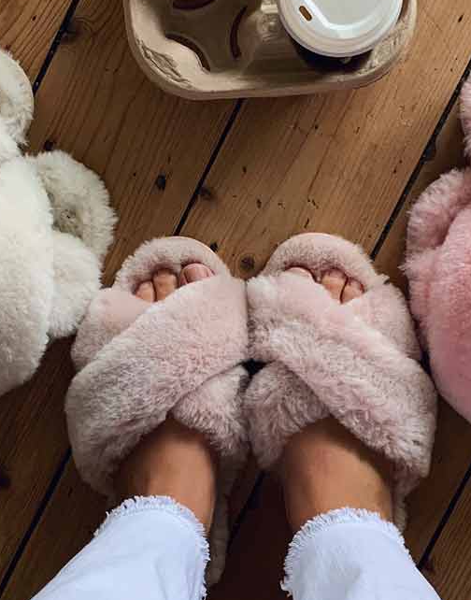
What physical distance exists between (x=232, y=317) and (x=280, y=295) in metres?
0.04

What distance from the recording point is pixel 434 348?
0.73 meters

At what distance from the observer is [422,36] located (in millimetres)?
772

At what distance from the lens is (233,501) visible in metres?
0.78

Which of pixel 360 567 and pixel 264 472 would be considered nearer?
pixel 360 567

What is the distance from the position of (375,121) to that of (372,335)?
184 mm

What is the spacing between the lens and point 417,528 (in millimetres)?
780

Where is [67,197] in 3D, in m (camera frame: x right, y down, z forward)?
(-0.14, -0.08, 0.75)

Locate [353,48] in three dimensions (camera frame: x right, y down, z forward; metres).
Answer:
(0.08, -0.18, 0.65)

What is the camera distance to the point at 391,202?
0.78 m

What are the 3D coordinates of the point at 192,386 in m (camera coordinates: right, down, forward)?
(-0.03, 0.07, 0.72)

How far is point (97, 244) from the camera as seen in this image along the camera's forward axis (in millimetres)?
760

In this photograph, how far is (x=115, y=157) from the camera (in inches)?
30.5

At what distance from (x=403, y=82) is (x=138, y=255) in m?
0.26

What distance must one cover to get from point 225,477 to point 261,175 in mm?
254

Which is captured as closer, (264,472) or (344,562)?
(344,562)

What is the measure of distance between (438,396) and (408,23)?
0.30 meters

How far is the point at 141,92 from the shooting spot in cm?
77

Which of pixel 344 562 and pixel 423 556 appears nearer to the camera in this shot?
pixel 344 562

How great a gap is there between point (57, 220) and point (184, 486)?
24 cm

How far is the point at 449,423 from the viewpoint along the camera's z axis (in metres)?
0.78
